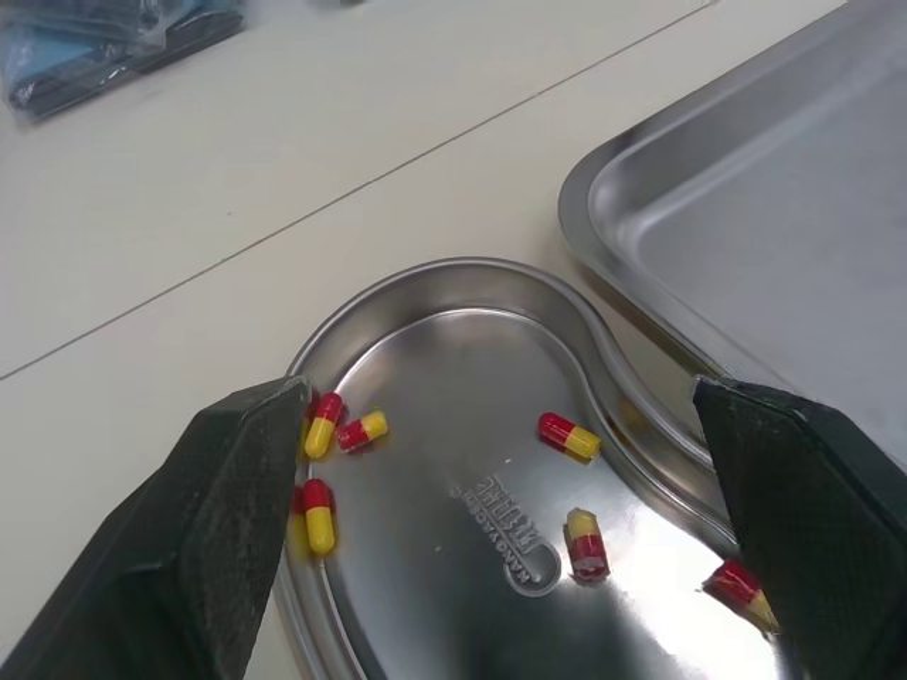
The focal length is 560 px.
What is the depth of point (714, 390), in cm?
9.4
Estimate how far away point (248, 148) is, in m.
0.292
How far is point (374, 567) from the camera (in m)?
0.159
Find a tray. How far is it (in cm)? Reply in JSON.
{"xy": [468, 347], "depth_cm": 19.3}
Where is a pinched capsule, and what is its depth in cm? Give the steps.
Position in the image: (363, 431)
Edges: (338, 443), (385, 419)
Size in pixels = √((385 - 338)² + (443 - 419)²) = 53 px
Physical size ≈ 1.7 cm
Distance = focal length × physical size / size in pixels = 560 × 1.7 / 53 = 18.0 cm
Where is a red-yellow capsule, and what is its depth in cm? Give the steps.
Position in the image: (329, 411)
Edges: (311, 458), (335, 394)
Size in pixels = √((335 - 311)² + (458 - 394)²) = 68 px
Physical size ≈ 2.2 cm
Distance = focal length × physical size / size in pixels = 560 × 2.2 / 68 = 18.1 cm
